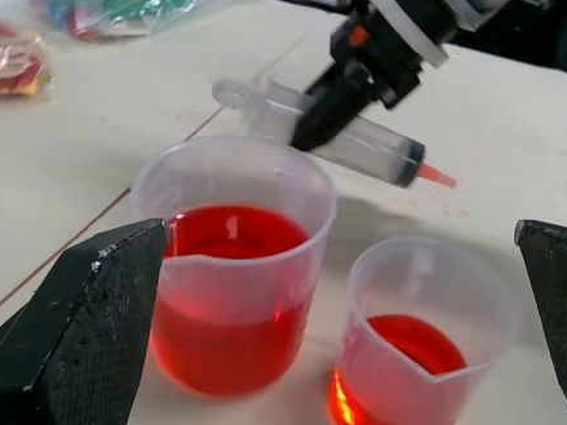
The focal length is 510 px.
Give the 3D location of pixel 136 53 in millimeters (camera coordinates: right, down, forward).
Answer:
(-159, -172, 552)

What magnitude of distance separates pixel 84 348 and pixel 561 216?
433 millimetres

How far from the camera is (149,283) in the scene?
0.291ft

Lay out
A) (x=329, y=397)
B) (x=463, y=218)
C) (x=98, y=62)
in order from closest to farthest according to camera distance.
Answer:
(x=329, y=397), (x=463, y=218), (x=98, y=62)

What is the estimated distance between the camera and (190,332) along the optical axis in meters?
0.231

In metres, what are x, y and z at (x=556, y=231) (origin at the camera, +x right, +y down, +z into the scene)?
(0.047, 0.003, 0.087)

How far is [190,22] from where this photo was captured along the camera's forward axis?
63.6 centimetres

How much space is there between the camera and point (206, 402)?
0.853 feet

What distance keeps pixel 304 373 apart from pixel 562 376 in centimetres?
20.6

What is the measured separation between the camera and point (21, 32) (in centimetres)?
49.1

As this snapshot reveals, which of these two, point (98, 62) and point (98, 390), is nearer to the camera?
point (98, 390)

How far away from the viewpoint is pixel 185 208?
0.273m

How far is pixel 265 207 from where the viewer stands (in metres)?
0.278

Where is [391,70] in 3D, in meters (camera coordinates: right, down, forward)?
(0.064, -0.084, 0.298)

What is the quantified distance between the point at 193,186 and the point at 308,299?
84mm

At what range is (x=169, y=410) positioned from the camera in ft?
0.834

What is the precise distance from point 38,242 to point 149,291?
27.1cm

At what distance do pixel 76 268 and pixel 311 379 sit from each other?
22.4 centimetres

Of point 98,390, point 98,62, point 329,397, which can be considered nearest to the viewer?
point 98,390

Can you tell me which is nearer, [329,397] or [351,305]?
[351,305]

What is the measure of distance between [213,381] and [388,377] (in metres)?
0.089

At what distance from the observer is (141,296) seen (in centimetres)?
8.5

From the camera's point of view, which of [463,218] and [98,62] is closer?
[463,218]
